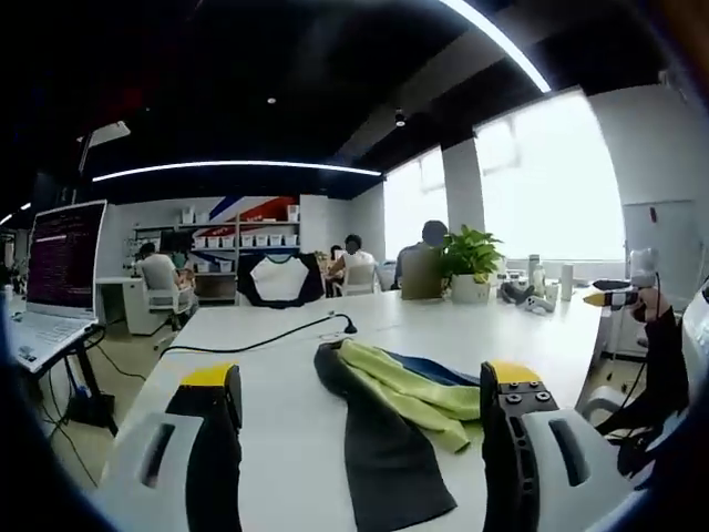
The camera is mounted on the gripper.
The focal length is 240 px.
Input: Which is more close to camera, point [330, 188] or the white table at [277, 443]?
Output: the white table at [277, 443]
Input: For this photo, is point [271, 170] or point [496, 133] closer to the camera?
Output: point [496, 133]
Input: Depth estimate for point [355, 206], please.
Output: 585 cm
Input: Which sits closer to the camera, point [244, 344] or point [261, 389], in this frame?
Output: point [261, 389]
